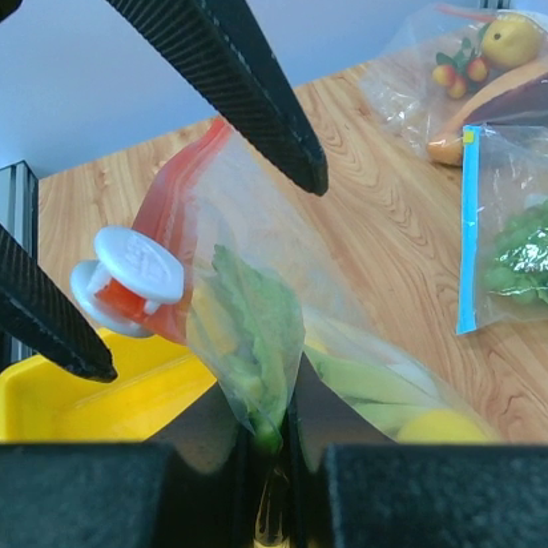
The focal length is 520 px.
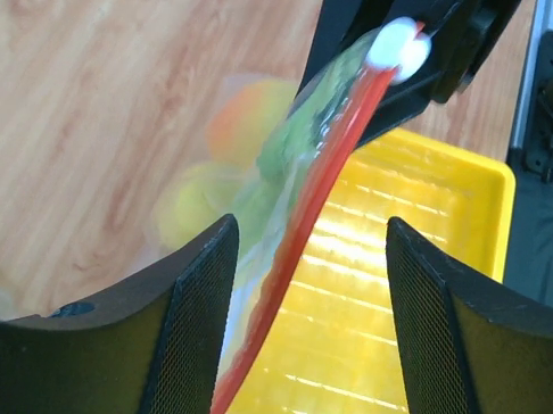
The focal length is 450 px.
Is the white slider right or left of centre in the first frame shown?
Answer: left
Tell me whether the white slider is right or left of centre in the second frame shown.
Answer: right
